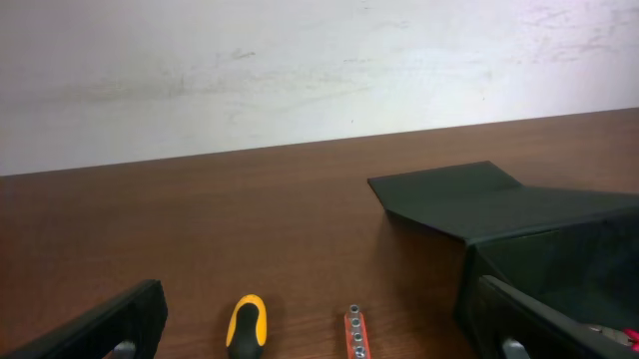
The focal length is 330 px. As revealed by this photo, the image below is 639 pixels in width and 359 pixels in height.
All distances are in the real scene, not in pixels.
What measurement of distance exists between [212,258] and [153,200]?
0.177m

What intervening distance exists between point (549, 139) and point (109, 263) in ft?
2.321

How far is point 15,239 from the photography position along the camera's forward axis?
40.8 centimetres

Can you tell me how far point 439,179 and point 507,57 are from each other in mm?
313

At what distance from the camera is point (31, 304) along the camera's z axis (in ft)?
1.036

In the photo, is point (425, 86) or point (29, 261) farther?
point (425, 86)

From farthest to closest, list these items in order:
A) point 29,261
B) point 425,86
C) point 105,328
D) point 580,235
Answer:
point 425,86, point 29,261, point 580,235, point 105,328

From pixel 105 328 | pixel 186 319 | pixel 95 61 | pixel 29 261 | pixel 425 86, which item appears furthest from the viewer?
pixel 425 86

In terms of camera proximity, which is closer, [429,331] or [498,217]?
[429,331]

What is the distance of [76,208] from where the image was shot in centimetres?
46.4

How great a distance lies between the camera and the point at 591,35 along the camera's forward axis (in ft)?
1.973

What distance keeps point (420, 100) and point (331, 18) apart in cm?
22.4

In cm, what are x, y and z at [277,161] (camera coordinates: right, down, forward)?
(-7.5, -3.4, 56.1)

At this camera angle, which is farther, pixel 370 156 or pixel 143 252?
pixel 370 156

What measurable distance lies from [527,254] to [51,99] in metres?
0.686

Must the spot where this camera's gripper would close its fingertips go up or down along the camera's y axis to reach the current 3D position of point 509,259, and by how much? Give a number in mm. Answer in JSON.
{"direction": "down", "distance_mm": 30}

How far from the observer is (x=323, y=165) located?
1.772ft

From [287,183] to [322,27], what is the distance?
0.266 m

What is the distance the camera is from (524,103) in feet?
2.133

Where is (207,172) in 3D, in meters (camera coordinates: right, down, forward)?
(-0.189, -0.014, 0.541)

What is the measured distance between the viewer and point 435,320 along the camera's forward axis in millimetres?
276

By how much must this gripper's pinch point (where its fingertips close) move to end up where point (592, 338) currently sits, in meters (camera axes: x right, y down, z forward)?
(0.051, -0.004, -0.036)

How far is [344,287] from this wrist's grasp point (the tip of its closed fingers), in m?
0.231

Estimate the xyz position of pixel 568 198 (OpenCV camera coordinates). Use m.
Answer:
(0.249, 0.019, 0.322)

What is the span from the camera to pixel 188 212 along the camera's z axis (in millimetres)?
438

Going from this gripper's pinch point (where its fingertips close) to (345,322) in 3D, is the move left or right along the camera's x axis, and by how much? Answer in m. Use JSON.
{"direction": "right", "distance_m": 0.021}

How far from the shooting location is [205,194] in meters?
0.478
